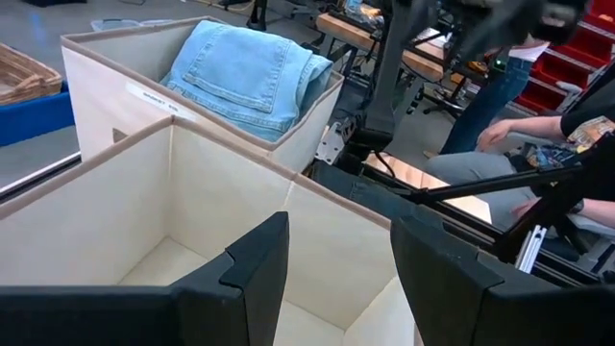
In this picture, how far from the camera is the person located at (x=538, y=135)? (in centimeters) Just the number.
135.1

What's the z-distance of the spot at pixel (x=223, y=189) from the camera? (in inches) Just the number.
13.5

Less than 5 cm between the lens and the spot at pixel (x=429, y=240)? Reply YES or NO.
NO

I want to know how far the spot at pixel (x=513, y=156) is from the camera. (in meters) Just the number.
1.407

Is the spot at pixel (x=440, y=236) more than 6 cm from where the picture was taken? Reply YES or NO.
YES

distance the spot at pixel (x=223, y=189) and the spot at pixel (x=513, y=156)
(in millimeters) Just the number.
1481

